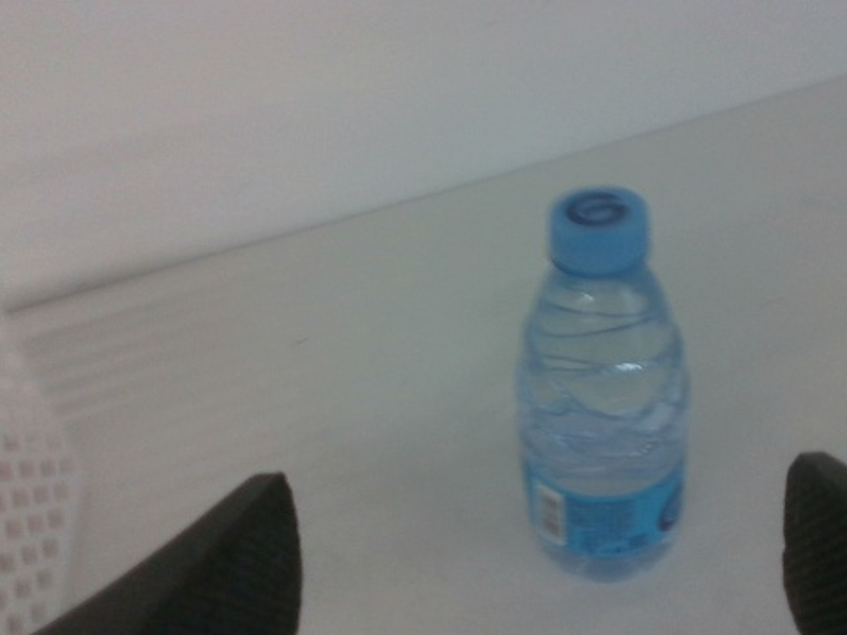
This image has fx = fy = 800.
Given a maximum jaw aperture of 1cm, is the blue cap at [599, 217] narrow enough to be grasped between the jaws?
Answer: nope
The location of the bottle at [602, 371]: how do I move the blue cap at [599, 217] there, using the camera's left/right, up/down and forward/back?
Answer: right 0.2cm; down 4.9cm; forward 0.4cm
